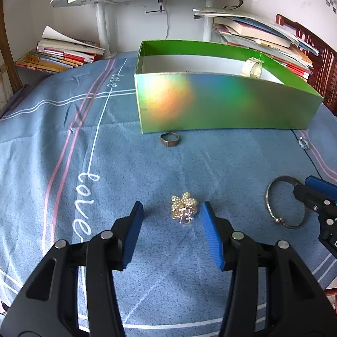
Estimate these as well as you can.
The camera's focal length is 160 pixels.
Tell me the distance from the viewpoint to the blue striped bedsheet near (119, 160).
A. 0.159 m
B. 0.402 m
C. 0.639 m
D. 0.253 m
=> A. 0.159 m
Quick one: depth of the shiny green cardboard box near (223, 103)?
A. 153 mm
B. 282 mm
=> A. 153 mm
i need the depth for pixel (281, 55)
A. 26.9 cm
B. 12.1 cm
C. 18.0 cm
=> A. 26.9 cm
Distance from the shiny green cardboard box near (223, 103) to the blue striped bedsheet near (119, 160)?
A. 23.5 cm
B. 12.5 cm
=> B. 12.5 cm
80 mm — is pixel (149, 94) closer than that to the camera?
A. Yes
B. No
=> B. No
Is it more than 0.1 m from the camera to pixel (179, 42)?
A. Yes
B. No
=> A. Yes
